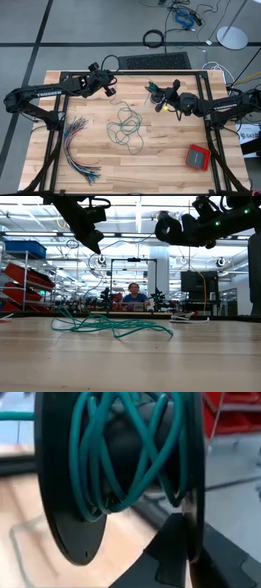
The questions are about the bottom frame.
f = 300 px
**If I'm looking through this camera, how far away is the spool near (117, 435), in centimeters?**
Approximately 10.2 cm.

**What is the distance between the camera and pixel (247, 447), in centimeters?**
The camera is 377.3 cm from pixel (247, 447).

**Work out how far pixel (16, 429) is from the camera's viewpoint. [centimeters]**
Estimated at 189.5 cm.

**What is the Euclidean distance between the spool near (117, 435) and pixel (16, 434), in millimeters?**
I get 1965 mm.

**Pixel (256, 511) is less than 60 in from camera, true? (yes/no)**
no

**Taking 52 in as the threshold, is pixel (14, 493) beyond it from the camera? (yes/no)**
no

